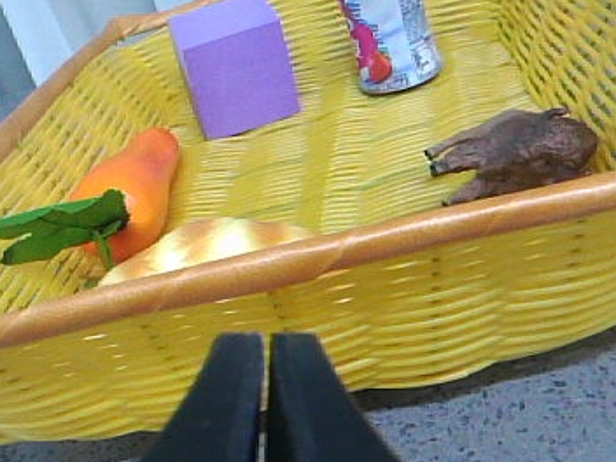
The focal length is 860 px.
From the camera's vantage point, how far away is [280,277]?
0.705 feet

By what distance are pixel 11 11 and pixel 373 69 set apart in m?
0.401

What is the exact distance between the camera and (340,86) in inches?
20.11

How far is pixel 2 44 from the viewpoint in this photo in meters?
0.777

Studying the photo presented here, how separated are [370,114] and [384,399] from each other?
221 mm

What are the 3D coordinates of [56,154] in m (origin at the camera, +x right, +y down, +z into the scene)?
(-0.122, -0.037, 0.413)

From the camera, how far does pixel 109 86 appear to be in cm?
49.4

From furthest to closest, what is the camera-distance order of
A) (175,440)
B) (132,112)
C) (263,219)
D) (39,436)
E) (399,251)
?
(132,112) > (263,219) > (39,436) > (399,251) > (175,440)

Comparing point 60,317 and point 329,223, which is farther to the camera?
point 329,223

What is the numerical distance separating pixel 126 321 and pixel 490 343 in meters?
0.103

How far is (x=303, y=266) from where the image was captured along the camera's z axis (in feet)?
0.699

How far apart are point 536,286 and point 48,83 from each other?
307mm

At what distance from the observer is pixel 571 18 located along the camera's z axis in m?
0.398

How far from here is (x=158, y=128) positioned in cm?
46.6

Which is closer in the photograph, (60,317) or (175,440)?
(175,440)

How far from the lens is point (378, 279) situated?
22.3 cm

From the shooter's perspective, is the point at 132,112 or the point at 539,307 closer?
the point at 539,307

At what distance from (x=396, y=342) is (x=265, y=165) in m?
0.220

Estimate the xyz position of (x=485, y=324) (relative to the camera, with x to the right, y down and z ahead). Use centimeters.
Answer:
(4.9, 2.6, 24.4)

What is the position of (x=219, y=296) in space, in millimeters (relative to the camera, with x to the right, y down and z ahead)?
(-22, 17, 219)

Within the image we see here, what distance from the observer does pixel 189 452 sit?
0.082 meters

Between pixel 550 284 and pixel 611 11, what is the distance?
173mm

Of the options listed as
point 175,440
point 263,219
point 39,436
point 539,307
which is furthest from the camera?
point 263,219
